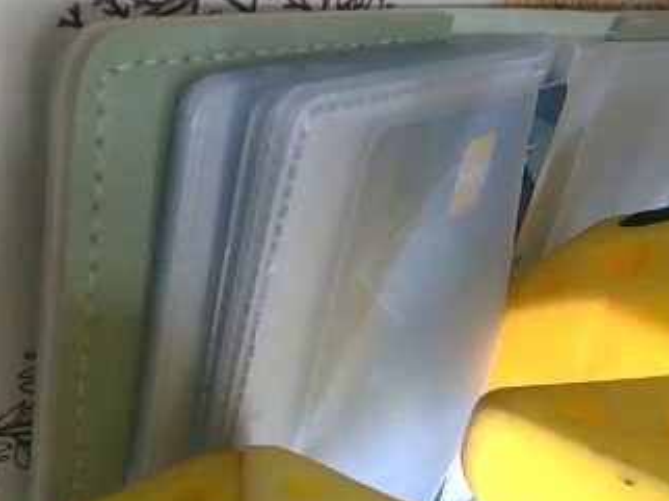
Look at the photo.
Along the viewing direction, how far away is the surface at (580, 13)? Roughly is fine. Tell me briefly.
Roughly 126 mm.
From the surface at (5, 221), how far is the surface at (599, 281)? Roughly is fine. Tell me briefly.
Looks like 96 mm.
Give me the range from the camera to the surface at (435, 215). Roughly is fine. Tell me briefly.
Roughly 105 mm.
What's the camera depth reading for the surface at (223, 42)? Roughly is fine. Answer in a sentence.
I'd estimate 77 mm.
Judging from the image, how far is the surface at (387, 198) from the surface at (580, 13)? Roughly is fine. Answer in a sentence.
They're about 54 mm apart.
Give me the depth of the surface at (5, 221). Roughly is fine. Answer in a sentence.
It's 71 mm away.
